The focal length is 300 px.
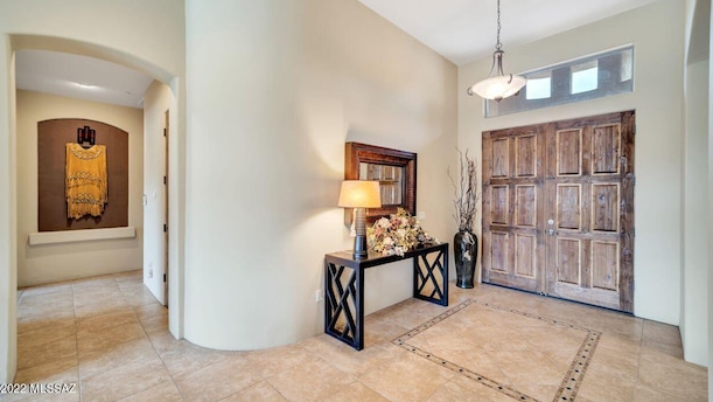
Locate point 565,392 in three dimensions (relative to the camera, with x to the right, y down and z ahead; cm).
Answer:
(154, 140, 223)

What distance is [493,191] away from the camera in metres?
4.78

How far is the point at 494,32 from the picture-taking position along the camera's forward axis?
4127 mm

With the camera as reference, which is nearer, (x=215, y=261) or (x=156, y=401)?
(x=156, y=401)

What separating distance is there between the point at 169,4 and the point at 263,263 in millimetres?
2568

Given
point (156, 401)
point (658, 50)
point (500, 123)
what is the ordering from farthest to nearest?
point (500, 123), point (658, 50), point (156, 401)

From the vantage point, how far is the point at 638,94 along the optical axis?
355 cm

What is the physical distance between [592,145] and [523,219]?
1286 millimetres

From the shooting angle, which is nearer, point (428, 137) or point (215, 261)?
point (215, 261)

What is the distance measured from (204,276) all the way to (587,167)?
467 centimetres

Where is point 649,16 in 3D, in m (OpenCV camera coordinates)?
(3.44, -2.16, 3.49)

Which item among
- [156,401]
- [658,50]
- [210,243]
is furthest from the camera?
[658,50]

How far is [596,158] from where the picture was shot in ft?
12.6

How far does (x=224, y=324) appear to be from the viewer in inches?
112

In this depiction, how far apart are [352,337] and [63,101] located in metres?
6.18

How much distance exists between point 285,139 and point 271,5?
126 cm

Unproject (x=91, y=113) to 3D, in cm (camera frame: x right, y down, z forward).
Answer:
(-470, -154, 547)

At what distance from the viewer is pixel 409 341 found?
9.81ft

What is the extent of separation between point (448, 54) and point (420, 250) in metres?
3.24

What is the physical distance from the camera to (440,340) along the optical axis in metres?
3.00

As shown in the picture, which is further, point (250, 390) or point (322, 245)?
point (322, 245)

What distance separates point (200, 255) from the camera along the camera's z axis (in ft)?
9.43

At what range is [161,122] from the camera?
13.5ft
